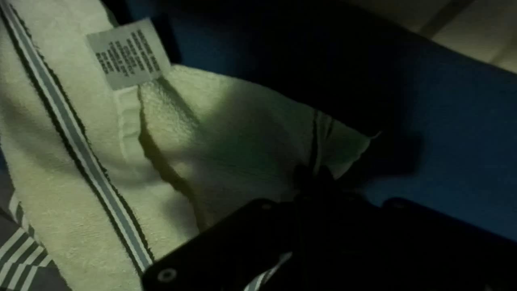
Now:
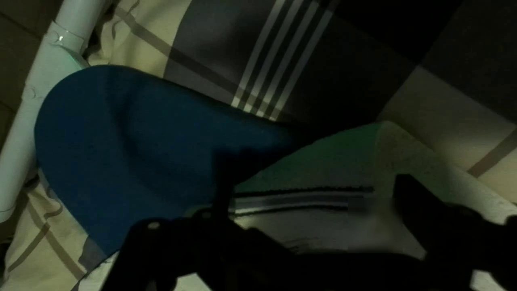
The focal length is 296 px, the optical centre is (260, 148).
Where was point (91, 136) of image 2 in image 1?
out of view
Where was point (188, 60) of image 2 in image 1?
out of view
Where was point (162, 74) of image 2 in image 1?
out of view
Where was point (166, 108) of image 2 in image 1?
out of view
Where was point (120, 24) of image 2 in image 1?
out of view
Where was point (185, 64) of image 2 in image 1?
out of view
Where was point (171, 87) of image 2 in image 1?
out of view
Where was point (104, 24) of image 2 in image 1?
out of view
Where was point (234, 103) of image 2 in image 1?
out of view
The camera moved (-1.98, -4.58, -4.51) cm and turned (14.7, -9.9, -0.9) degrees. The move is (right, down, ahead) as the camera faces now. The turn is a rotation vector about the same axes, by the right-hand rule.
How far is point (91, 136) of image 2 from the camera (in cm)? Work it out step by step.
Match in image 1: out of view, so can't triangulate
Estimated depth ≈ 23.8 cm
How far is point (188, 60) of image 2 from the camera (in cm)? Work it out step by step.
Match in image 1: out of view, so can't triangulate
Estimated depth ≈ 22.2 cm
